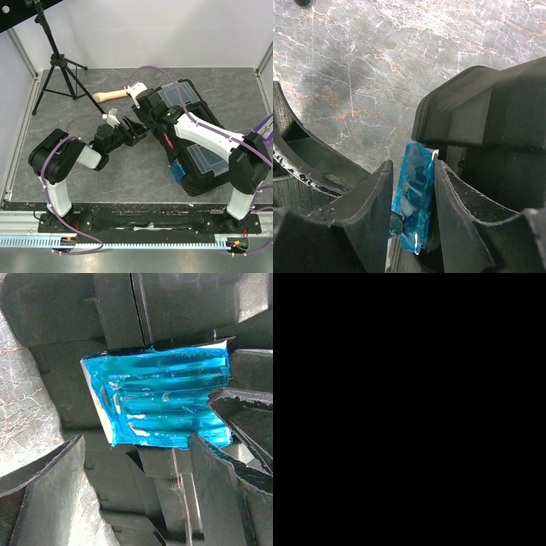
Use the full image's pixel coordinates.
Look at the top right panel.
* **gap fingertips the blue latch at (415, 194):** 2.5 cm
